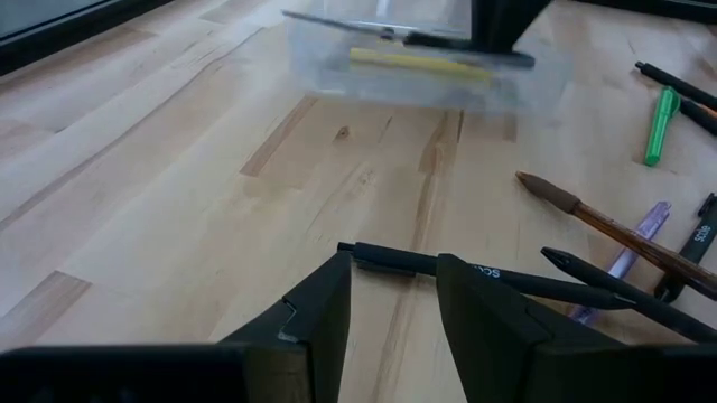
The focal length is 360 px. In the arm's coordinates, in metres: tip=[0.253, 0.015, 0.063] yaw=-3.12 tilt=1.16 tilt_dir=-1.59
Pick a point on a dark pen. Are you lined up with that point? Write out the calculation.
Dark pen: at (391, 260)
Where the gripper would land if it went straight down: (367, 367)
Error right in the image ≈ 0.011 m
Error up in the image ≈ 0.053 m
Image right, in the arm's axes = (cos(yaw), sin(yaw)) = (cos(-3.12), sin(-3.12)) = (-1.000, -0.022)
Image up, in the arm's axes = (-sin(yaw), cos(yaw)) = (0.022, -1.000)
Move = error right · image right + error up · image up = 0.011 · (-1.000, -0.022) + 0.053 · (0.022, -1.000) = (-0.010, -0.053) m
Goal = tip + move = (0.253, 0.015) + (-0.010, -0.053) = (0.243, -0.038) m
Length of the move = √((-0.010)² + (-0.053)²) = 0.054 m
Lined up (within 0.02 m)? 0.054 ≥ 0.02, so no
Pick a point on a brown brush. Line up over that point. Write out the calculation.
Brown brush: at (606, 224)
Where the gripper would land if it went straight down: (367, 367)
Error right in the image ≈ 0.139 m
Error up in the image ≈ 0.079 m
Image right, in the arm's axes = (cos(yaw), sin(yaw)) = (cos(-3.12), sin(-3.12)) = (-1.000, -0.022)
Image up, in the arm's axes = (-sin(yaw), cos(yaw)) = (0.022, -1.000)
Move = error right · image right + error up · image up = 0.139 · (-1.000, -0.022) + 0.079 · (0.022, -1.000) = (-0.137, -0.082) m
Goal = tip + move = (0.253, 0.015) + (-0.137, -0.082) = (0.116, -0.067) m
Length of the move = √((-0.137)² + (-0.082)²) = 0.160 m
Lined up before moving (within 0.02 m)? 0.160 ≥ 0.02, so no
